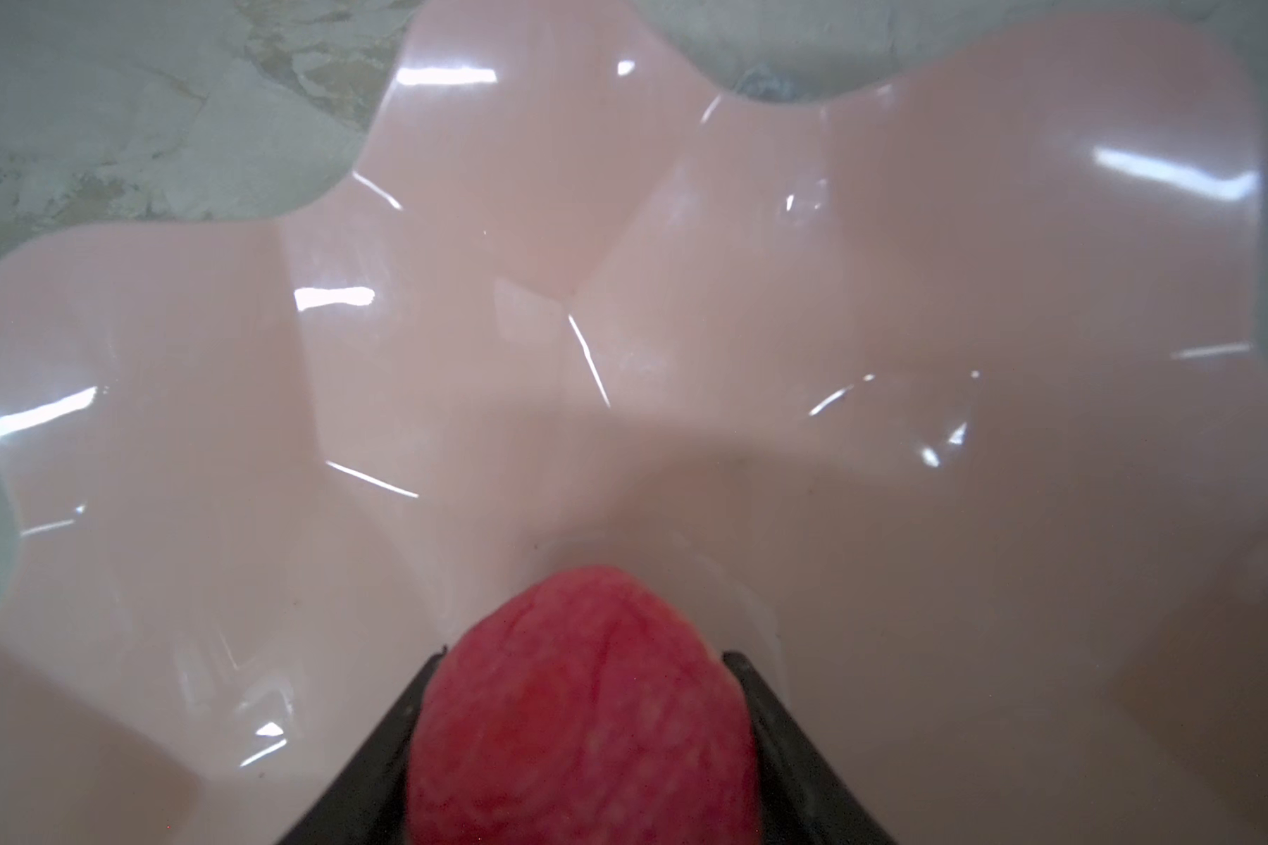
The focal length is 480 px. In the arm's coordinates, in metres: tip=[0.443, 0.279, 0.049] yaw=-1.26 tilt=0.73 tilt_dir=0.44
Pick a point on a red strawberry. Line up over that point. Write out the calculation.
Red strawberry: pixel (585, 717)
Spot straight below the gripper: (582, 688)
Gap right in the picture ≈ 0.003 m
Gap up in the picture ≈ 0.004 m
Picture right, in the arm's axes = (cos(yaw), sin(yaw)) = (cos(-1.26), sin(-1.26)) = (0.306, -0.952)
Picture up, in the arm's axes = (-sin(yaw), cos(yaw)) = (0.952, 0.306)
Move = gap right × picture right + gap up × picture up = 0.003 × (0.306, -0.952) + 0.004 × (0.952, 0.306) = (0.005, -0.002) m
Target = tip + move = (0.443, 0.279) + (0.005, -0.002) = (0.448, 0.277) m
Length of the move = √(0.005² + (-0.002)²) = 0.005 m
Lined up already (within 0.02 m)? 0.005 < 0.02, so yes
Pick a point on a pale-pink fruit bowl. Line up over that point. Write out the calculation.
Pale-pink fruit bowl: pixel (504, 291)
Spot straight below the gripper: (582, 688)
Gap right in the picture ≈ -0.016 m
Gap up in the picture ≈ 0.075 m
Picture right, in the arm's axes = (cos(yaw), sin(yaw)) = (cos(-1.26), sin(-1.26)) = (0.306, -0.952)
Picture up, in the arm's axes = (-sin(yaw), cos(yaw)) = (0.952, 0.306)
Move = gap right × picture right + gap up × picture up = -0.016 × (0.306, -0.952) + 0.075 × (0.952, 0.306) = (0.067, 0.038) m
Target = tip + move = (0.443, 0.279) + (0.067, 0.038) = (0.510, 0.317) m
Length of the move = √(0.067² + 0.038²) = 0.077 m
Lined up already (within 0.02 m)? 0.077 ≥ 0.02, so no
